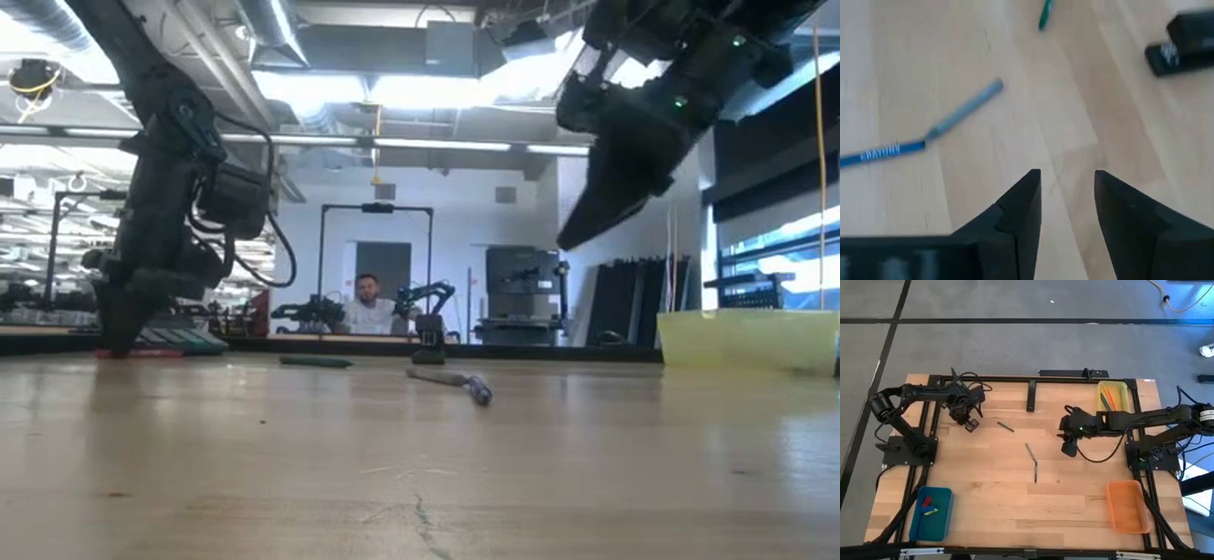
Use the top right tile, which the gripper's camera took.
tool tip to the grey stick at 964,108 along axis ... 0.13 m.
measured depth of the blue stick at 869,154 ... 0.21 m.
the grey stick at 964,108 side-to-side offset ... Left 0.09 m.
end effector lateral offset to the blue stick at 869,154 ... Left 0.16 m.
